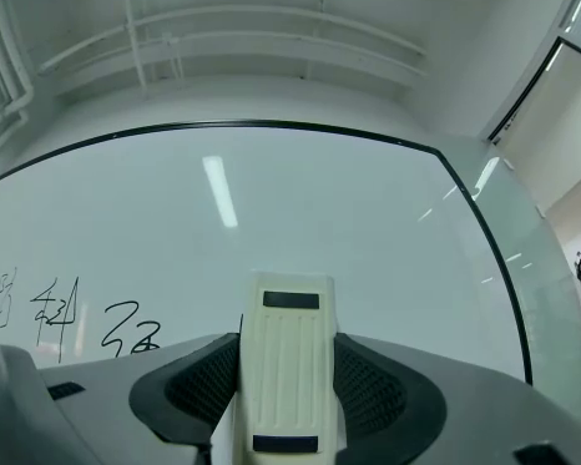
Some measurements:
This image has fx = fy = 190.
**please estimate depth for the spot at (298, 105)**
approx. 46.6 inches

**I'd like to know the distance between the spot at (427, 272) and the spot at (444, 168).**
approx. 9.2 inches

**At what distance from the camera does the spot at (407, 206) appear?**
approx. 7.8 inches

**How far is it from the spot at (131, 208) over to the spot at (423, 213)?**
approx. 12.6 inches

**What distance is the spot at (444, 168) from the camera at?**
approx. 10.5 inches

